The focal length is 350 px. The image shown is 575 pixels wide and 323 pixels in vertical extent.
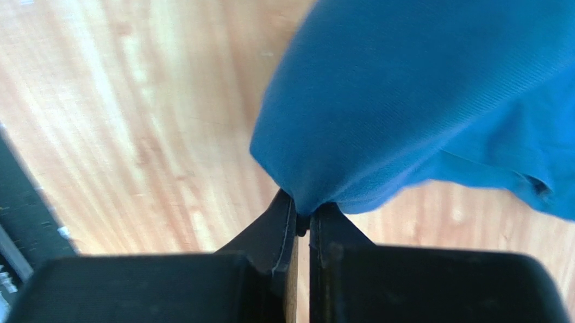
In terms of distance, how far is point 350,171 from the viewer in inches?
4.13

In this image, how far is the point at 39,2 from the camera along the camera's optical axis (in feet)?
0.55

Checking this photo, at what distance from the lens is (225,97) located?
0.700 ft

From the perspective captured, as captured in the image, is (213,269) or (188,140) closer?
(213,269)

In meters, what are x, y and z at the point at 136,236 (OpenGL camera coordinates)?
(-0.099, -0.049, -0.236)

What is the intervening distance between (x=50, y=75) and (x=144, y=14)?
0.187 feet

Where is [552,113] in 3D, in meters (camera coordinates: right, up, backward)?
(0.251, 0.045, -0.315)

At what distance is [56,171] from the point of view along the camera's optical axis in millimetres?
203

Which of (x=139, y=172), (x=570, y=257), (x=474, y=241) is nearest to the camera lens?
(x=139, y=172)

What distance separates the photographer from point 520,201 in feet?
1.14

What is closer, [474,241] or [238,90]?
[238,90]

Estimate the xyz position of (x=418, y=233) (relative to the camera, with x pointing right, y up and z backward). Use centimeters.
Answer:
(12.1, -6.6, -32.0)

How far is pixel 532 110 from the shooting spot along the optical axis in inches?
12.10

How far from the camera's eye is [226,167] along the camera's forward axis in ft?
0.77

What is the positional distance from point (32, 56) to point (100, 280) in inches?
7.45

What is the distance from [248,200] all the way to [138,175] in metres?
0.07

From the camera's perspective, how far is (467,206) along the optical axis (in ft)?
1.07

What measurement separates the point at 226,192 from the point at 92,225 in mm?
84

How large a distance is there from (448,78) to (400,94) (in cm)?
1.5

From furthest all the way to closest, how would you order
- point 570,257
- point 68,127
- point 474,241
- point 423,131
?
point 570,257
point 474,241
point 68,127
point 423,131

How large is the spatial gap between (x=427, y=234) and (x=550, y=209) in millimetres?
162

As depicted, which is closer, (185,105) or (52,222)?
(185,105)

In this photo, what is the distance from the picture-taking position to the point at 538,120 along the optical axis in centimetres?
31.3
